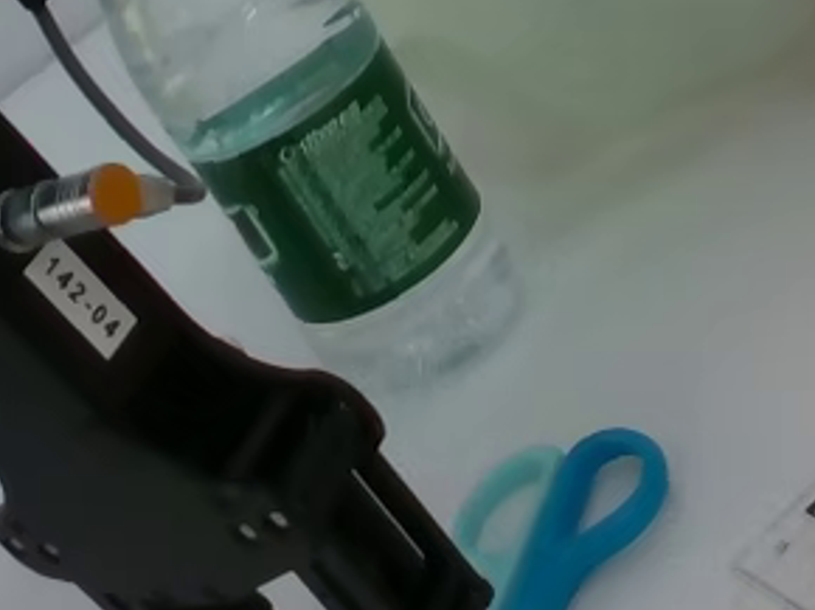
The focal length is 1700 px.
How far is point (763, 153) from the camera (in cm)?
44.9
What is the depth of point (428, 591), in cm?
29.5
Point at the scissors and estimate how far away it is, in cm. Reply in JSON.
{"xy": [549, 560], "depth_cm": 34.5}
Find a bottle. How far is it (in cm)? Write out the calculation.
Position in the image: (257, 54)
Edges: (173, 133), (360, 9)
Size in the image = sqrt((360 - 173)**2 + (133 - 9)**2) = 224 px
Real size ~ 5.6 cm
Distance = focal length * real size / size in the image = 1700 * 5.6 / 224 = 42.5 cm
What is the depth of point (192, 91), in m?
0.412
